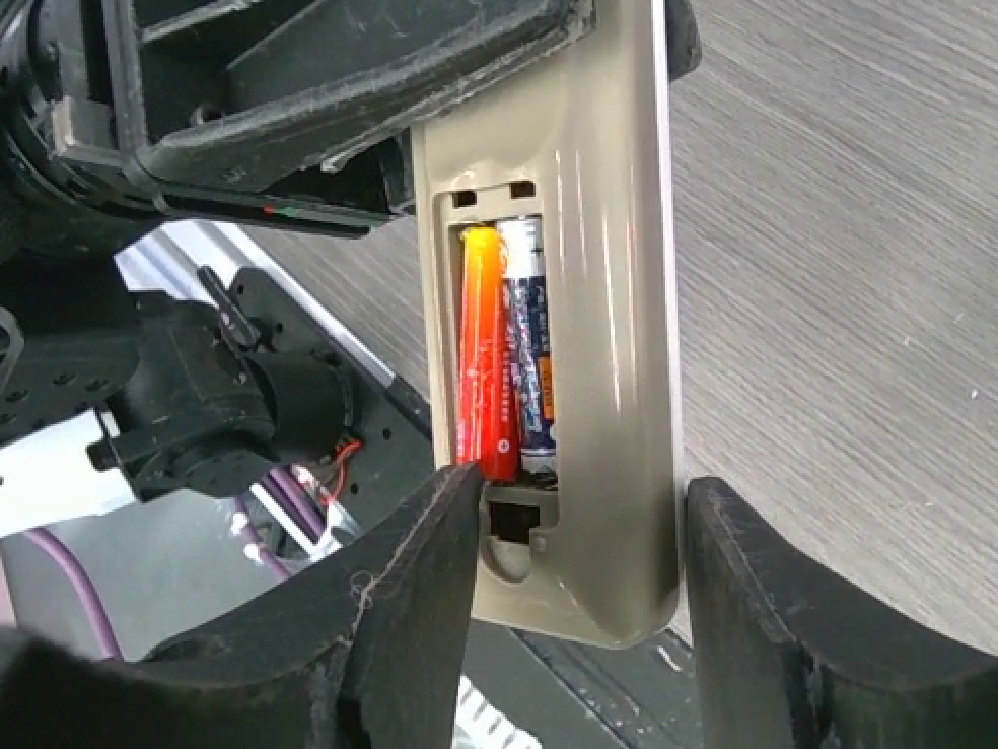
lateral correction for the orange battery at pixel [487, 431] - Left.
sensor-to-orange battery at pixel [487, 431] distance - 14.4 cm.
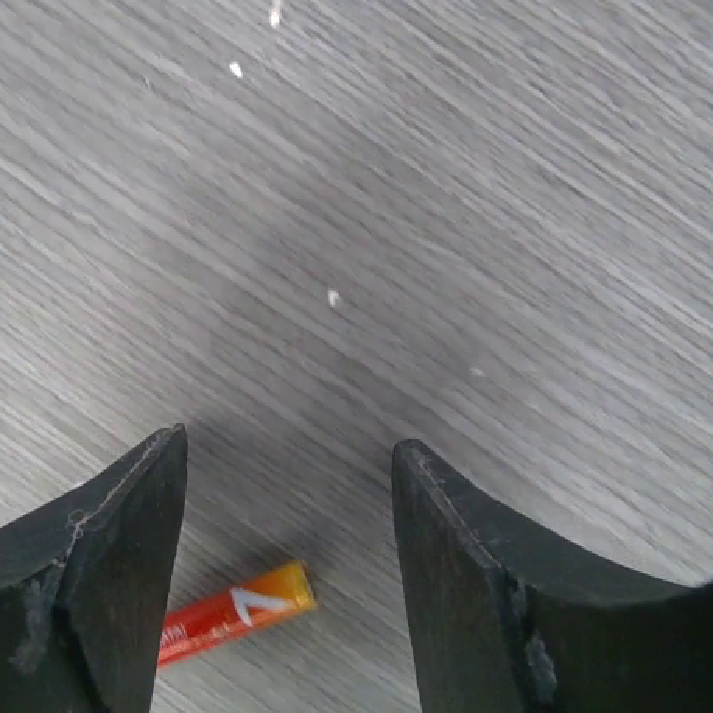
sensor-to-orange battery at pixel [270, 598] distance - 15.2 cm.
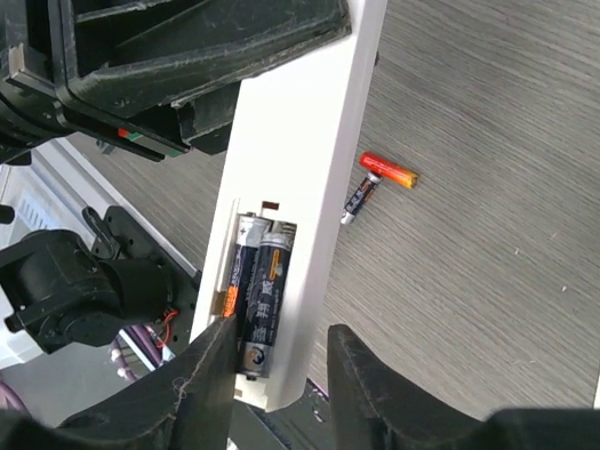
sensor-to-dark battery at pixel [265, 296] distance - 14.7 cm.
